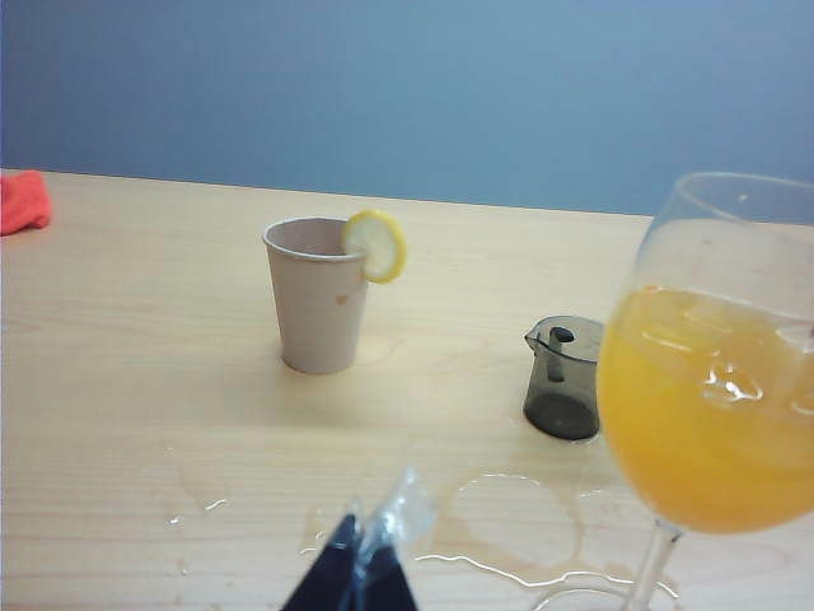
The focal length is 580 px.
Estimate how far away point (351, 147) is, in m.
0.745
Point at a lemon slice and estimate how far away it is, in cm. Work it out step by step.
Position in the image: (372, 232)
Endpoints: (354, 216), (400, 272)
Size in pixels = √((400 − 354)² + (272 − 216)²) = 72 px
True size ≈ 4.6 cm
Depth = focal length × true size ÷ size in pixels = 580 × 4.6 ÷ 72 = 37.1 cm
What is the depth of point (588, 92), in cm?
73.7
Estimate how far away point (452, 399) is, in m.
0.394
